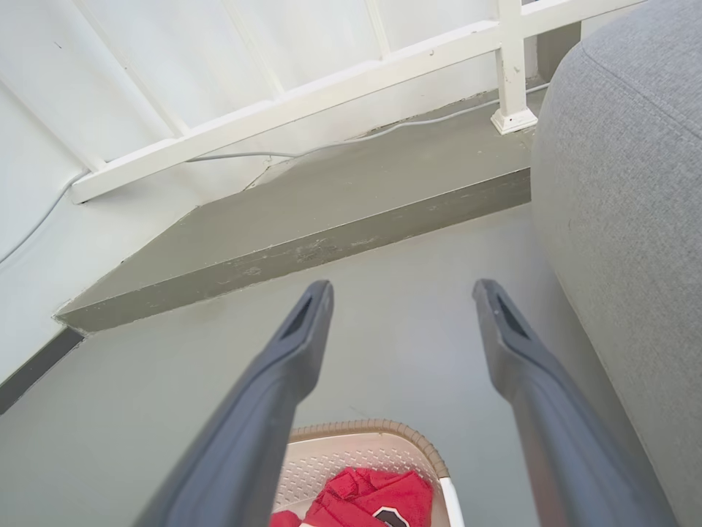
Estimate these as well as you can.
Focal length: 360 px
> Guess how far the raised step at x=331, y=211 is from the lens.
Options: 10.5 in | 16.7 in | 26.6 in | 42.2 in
26.6 in
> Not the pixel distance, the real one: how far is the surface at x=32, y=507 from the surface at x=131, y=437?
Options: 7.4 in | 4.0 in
7.4 in
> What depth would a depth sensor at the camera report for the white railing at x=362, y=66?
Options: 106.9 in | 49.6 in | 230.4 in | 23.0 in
23.0 in
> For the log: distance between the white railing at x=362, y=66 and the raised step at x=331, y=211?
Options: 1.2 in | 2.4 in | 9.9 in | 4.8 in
9.9 in
